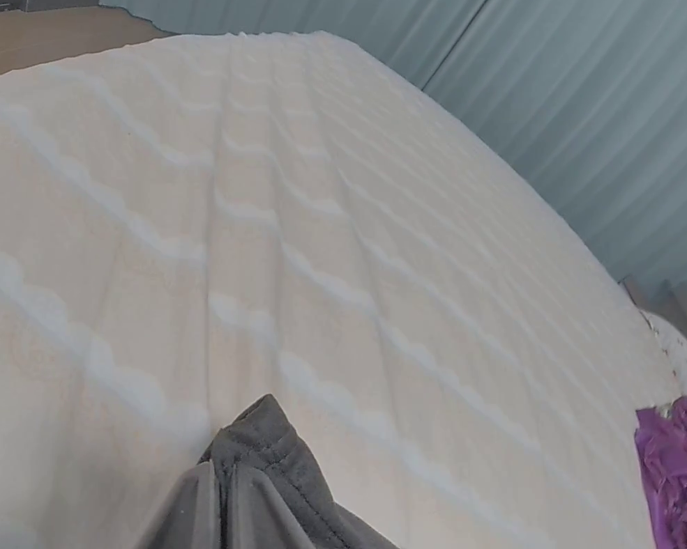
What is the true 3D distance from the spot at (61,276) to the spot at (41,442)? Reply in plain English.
The straight-line distance between the spot at (61,276) and the spot at (41,442) is 3.1 inches.

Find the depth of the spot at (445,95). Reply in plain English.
The camera is separated from the spot at (445,95) by 55.8 inches.

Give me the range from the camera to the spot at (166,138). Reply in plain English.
The distance between the lens and the spot at (166,138) is 9.2 inches.

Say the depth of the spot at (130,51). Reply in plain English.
The camera sees the spot at (130,51) at a depth of 10.8 inches.

